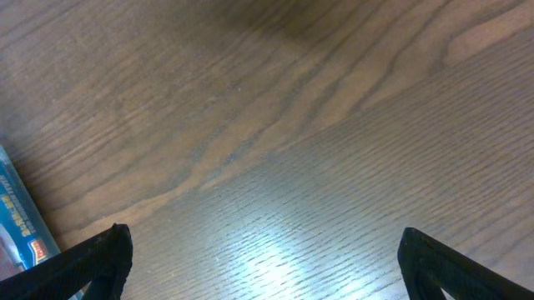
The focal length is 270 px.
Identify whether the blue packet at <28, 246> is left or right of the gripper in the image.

left

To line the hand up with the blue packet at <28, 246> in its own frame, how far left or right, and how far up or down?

left: 8.2 inches, then down: 4.2 inches

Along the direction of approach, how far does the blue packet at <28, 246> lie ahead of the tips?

4.2 inches

